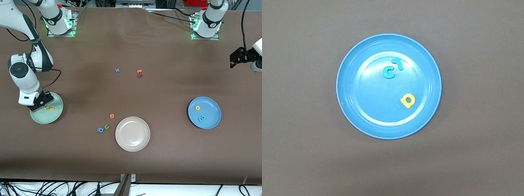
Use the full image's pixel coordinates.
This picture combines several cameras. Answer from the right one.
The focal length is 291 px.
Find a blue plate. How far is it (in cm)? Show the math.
Location: (375, 108)
Edge pixels: (336, 86), (442, 86)
Apparent span = 442 − 336 = 106 px
True span ≈ 20.0 cm
Distance from the camera = focal length × true span ÷ apparent span = 291 × 20.0 ÷ 106 = 54.9 cm
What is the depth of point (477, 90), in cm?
56.9
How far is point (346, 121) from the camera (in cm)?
57.5
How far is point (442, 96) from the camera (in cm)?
57.0
